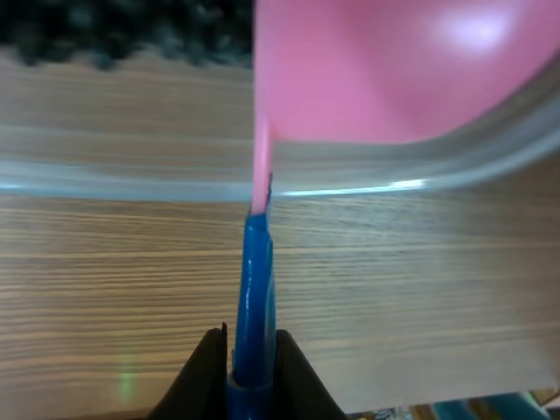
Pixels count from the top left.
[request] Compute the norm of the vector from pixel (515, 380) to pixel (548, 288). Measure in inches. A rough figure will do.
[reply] Close to 8 in.
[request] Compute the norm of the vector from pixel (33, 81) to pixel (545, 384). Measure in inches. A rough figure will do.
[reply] Close to 24 in.
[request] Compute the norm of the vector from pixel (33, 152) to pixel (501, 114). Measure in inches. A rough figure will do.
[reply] Close to 8 in.
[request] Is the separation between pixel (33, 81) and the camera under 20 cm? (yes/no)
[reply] yes
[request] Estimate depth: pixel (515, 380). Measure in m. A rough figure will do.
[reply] Estimated at 0.46 m.
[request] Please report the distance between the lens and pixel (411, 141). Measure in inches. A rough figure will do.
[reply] The camera is 7 in from pixel (411, 141).
